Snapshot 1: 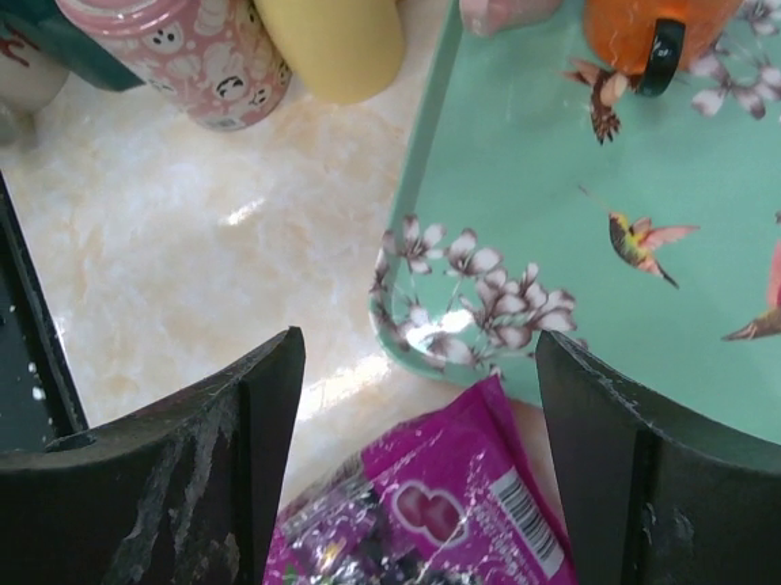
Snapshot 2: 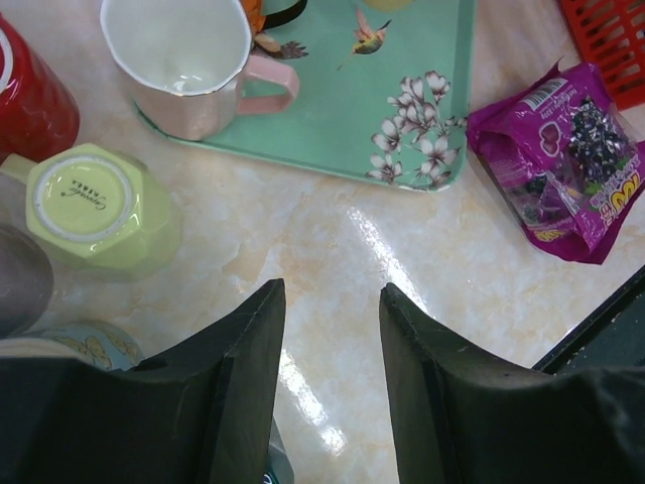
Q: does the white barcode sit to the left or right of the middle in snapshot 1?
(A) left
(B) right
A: (B) right
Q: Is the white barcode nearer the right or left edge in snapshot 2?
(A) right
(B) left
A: (A) right
